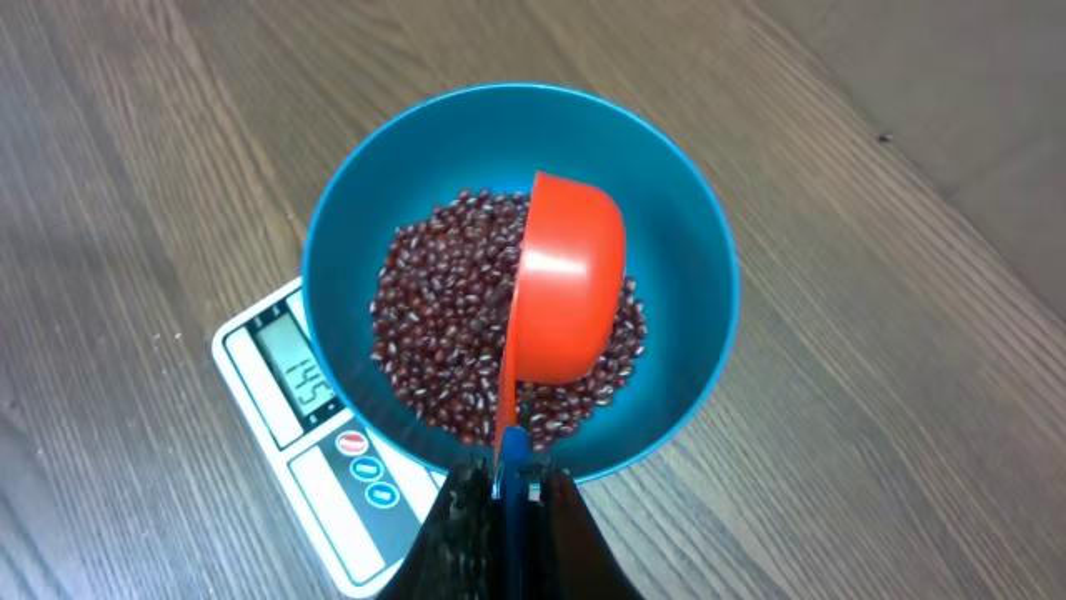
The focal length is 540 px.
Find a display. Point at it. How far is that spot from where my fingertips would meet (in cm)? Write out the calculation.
Where the fingertips would meet: at (527, 496), depth: about 9.5 cm
Display: at (283, 342), depth: about 27.6 cm
Forward = object depth - fingertip depth = 27.6 - 9.5 = 18.1 cm
Right of the fingertips: about -12.5 cm
Down from the fingertips: about -1.2 cm
Straight-line distance = sqrt(forward^2 + right^2 + down^2) = sqrt(18.1^2 + (-12.5)^2 + (-1.2)^2) = 22.0 cm
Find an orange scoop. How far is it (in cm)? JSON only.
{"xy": [572, 264], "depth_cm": 13.9}
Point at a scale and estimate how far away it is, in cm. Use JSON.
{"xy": [360, 490], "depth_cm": 25.6}
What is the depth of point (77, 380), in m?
0.278
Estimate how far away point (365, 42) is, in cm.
36.5
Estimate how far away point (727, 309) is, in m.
0.210
